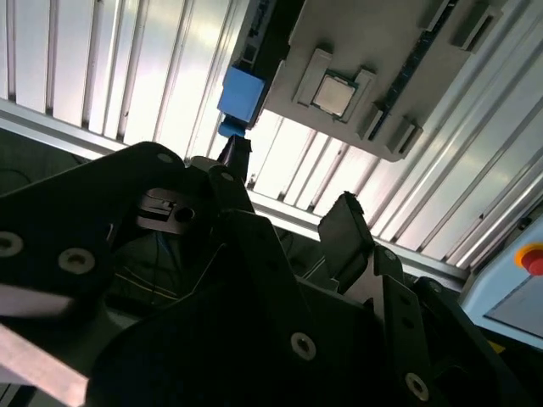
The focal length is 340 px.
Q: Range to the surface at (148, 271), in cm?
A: Maybe 158.3 cm.
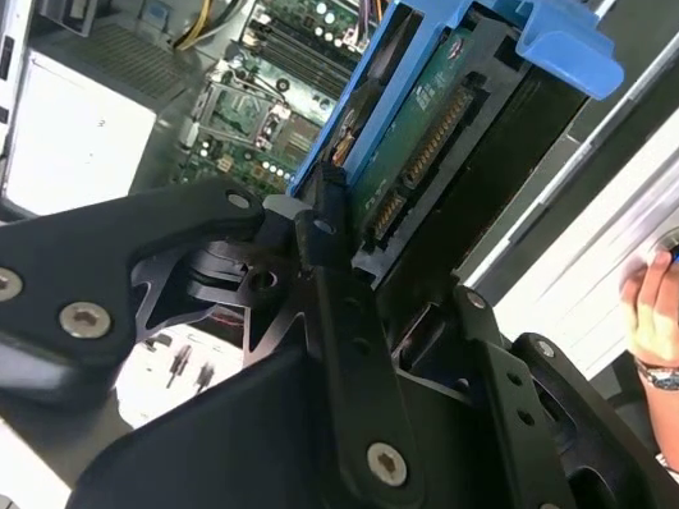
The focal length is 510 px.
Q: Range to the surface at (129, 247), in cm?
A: Maybe 8.2 cm.
